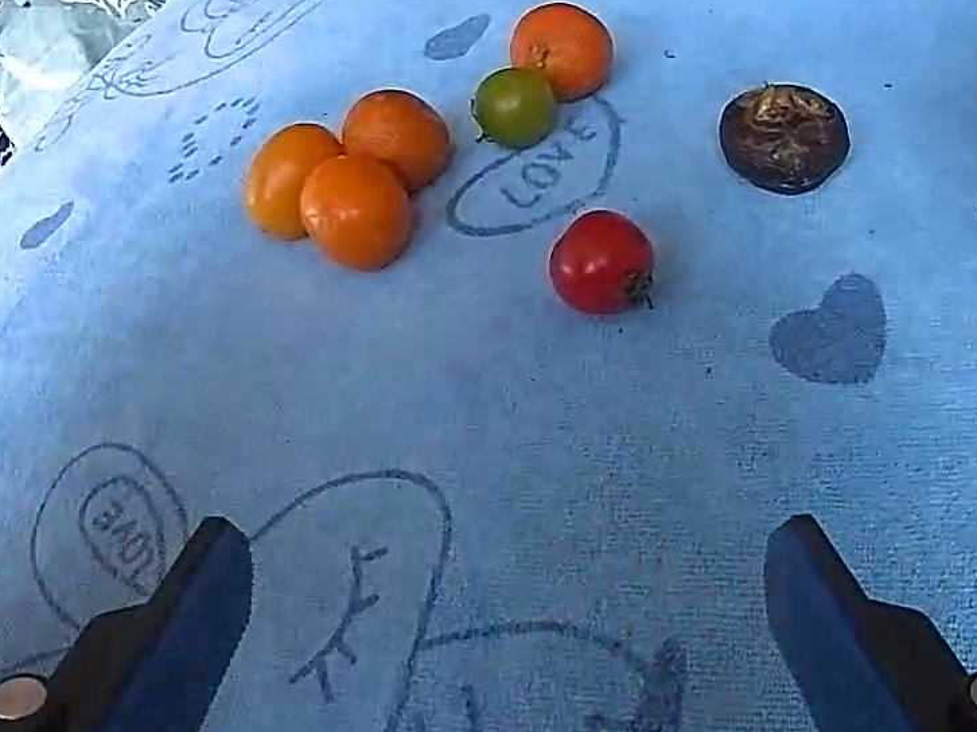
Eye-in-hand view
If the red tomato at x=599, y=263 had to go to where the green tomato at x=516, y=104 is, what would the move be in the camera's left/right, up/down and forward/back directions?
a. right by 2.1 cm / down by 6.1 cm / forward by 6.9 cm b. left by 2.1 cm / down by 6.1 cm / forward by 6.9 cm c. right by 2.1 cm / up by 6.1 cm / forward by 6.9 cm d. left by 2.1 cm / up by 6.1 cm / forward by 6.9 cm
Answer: d
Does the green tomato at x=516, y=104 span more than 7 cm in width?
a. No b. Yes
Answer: a
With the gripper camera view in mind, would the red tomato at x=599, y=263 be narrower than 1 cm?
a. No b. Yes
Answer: a
